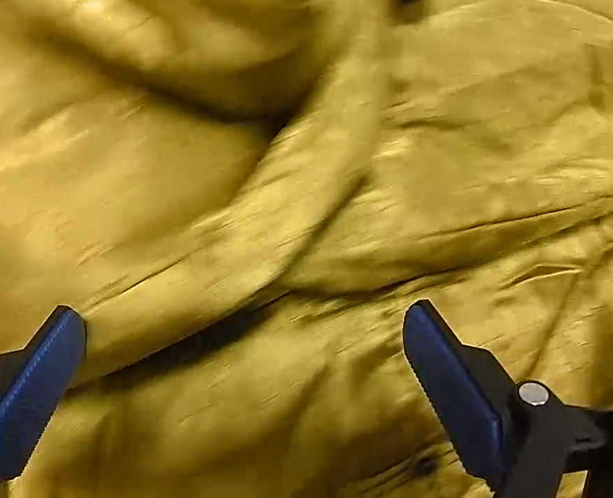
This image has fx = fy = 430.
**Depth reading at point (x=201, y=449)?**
Estimated at 16.3 centimeters.

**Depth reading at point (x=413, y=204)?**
Estimated at 18.8 centimeters.

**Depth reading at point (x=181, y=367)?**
Estimated at 17.0 centimeters.

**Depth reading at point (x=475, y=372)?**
Estimated at 8.8 centimeters.

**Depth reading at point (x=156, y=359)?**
Estimated at 16.9 centimeters.

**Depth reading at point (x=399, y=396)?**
Estimated at 17.9 centimeters.

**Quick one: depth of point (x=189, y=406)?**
Estimated at 16.6 centimeters.

